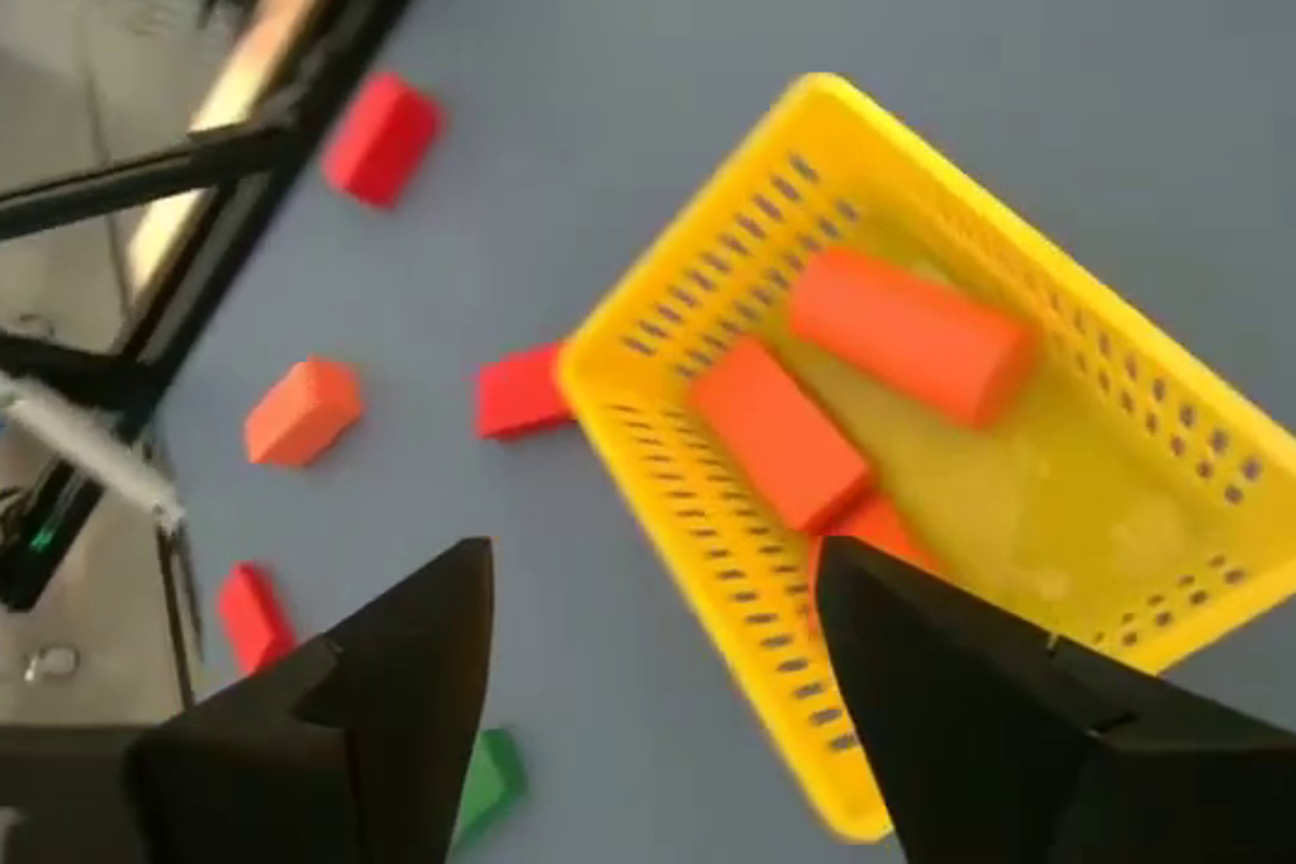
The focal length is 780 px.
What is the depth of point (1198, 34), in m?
0.198
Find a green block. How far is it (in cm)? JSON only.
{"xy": [493, 783], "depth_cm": 28.8}
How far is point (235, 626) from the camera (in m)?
0.422
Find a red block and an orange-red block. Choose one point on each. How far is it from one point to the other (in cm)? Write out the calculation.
Red block: pixel (387, 136), depth ≈ 39.4 cm
Orange-red block: pixel (809, 476), depth ≈ 22.4 cm
Gap across the image ≈ 23.1 cm
Depth gap = 39.4 − 22.4 = 17.0 cm
Total distance = √(gap across the image² + depth gap²) = √(23.1² + 17.0²) = 28.7 cm
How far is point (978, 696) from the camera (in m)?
0.070
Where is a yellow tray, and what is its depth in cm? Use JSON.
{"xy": [1133, 515], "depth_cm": 18.7}
